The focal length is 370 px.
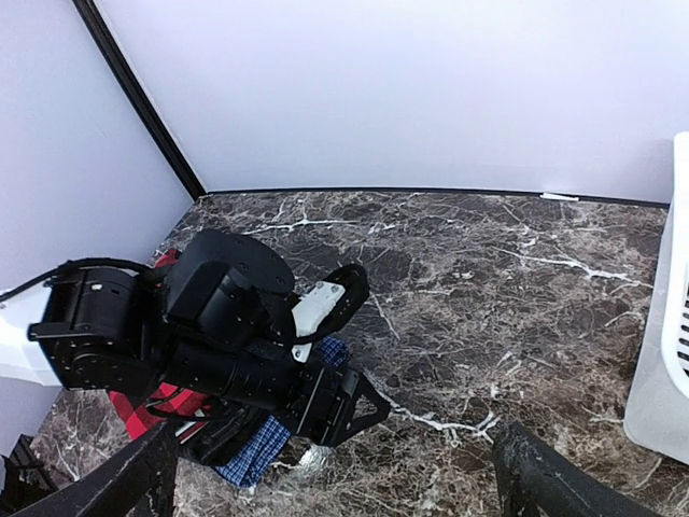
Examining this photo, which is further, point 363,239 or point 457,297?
point 363,239

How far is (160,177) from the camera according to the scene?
0.819 metres

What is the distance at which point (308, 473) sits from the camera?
1.157 feet

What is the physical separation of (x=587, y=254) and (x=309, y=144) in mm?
507

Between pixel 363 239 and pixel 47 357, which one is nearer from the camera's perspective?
pixel 47 357

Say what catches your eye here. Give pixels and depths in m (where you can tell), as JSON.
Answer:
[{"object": "blue shirt", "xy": [258, 453], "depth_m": 0.356}, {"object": "white basket", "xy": [671, 354]}, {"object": "red shirt", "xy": [146, 415], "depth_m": 0.309}]

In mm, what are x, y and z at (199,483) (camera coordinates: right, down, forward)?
(-165, 273, 374)

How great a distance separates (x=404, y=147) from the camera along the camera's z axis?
0.594 metres

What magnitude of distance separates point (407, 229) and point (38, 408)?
80.2 cm

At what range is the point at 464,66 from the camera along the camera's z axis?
0.445 meters

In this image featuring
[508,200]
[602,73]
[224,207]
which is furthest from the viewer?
[224,207]

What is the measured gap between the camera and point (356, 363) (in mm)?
431

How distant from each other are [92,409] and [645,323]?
0.823 metres

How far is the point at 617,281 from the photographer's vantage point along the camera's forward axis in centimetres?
37.6

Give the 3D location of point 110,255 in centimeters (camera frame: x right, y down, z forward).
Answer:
(-49.7, -0.8, 71.3)

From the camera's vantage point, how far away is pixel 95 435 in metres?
0.462

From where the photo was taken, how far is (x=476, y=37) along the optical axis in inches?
15.97

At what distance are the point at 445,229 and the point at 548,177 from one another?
7.90 inches
